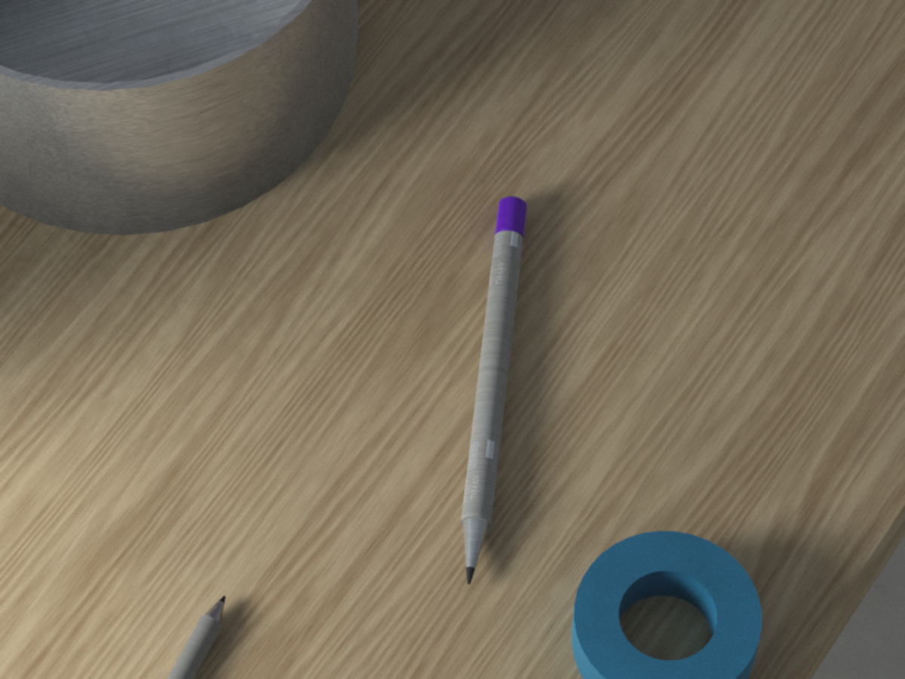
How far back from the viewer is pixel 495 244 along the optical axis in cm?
113.6

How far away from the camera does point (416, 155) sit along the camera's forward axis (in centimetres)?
116.3

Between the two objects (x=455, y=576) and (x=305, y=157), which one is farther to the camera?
(x=305, y=157)

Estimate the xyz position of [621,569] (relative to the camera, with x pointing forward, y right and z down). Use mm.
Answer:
(1062, 55, 75)

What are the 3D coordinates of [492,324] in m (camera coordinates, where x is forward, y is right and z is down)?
(1.117, 0.014, -0.005)

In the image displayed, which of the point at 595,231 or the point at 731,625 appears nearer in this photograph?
the point at 731,625

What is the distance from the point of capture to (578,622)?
1.052 m

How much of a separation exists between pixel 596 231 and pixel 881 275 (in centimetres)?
10.1

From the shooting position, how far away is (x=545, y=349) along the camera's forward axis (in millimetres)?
1124

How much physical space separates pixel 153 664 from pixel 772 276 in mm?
258

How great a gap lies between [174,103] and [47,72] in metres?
0.114

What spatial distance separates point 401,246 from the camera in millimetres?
1144

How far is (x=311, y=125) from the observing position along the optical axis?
114.6 centimetres

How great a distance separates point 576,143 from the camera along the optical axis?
3.825 ft

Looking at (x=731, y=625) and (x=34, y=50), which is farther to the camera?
(x=34, y=50)

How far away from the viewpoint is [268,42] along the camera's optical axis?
42.24 inches

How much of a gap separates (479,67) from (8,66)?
0.171m

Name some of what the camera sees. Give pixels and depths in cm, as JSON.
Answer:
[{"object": "pen", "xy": [492, 378], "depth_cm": 110.6}]
